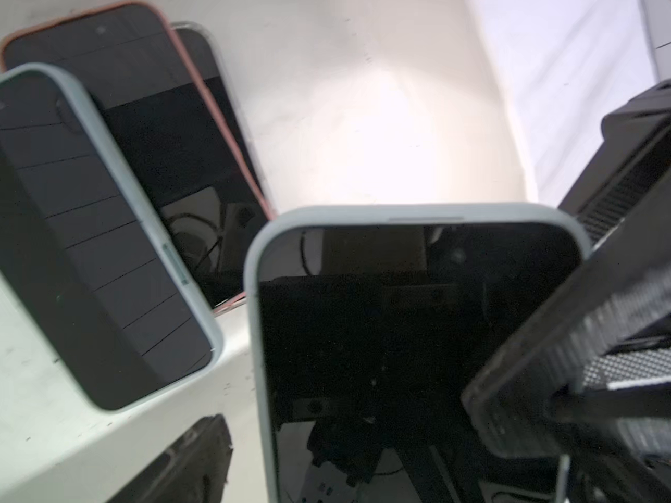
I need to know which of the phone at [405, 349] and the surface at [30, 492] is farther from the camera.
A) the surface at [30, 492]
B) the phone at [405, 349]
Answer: A) the surface at [30, 492]
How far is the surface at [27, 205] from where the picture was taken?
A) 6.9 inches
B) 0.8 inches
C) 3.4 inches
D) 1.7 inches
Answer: A) 6.9 inches
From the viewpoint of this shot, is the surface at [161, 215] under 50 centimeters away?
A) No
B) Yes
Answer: B) Yes
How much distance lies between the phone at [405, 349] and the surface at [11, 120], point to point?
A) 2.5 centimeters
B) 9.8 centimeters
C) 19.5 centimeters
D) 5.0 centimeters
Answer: C) 19.5 centimeters
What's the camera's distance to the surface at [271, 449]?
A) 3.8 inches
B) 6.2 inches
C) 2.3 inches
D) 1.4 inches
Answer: A) 3.8 inches
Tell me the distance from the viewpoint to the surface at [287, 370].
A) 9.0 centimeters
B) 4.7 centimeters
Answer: A) 9.0 centimeters
